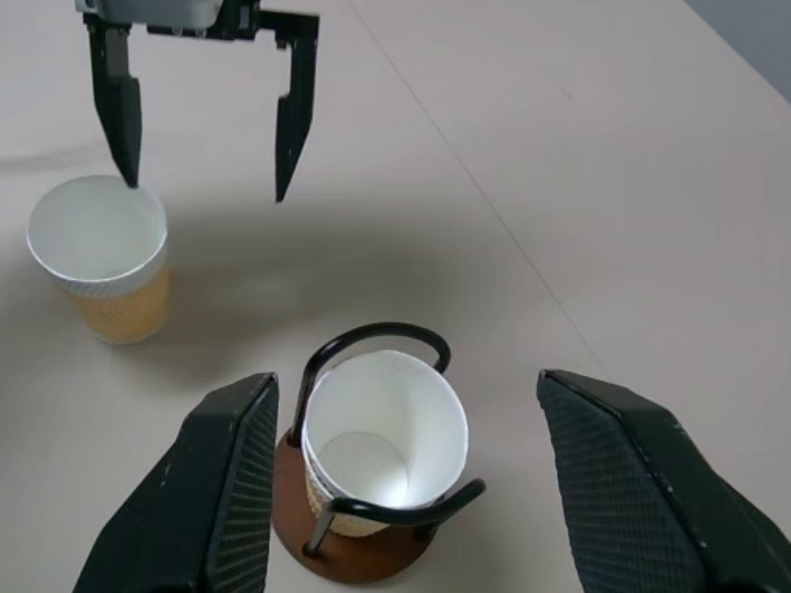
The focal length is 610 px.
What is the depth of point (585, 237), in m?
0.462
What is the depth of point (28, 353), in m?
0.383
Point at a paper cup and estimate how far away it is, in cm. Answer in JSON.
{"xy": [96, 234], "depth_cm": 34.7}
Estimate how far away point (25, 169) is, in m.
0.445
